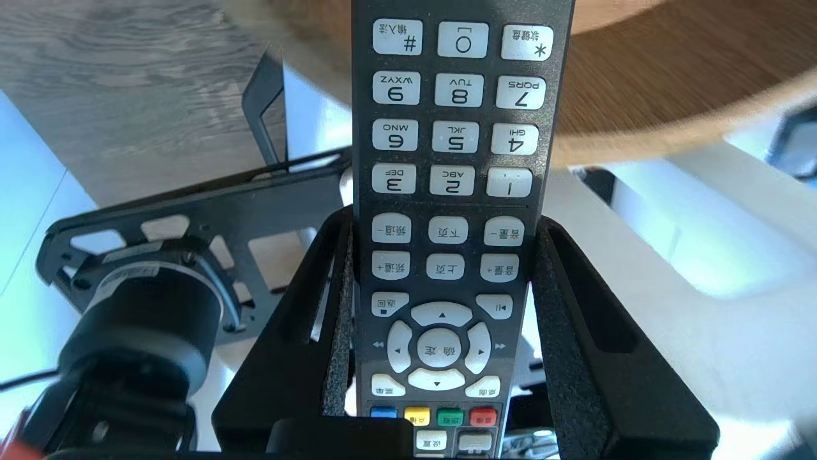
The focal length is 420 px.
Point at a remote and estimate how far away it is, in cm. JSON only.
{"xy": [457, 59], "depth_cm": 10.4}
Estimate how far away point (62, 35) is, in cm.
63.9
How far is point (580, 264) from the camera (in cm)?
10.7
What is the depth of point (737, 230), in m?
0.233
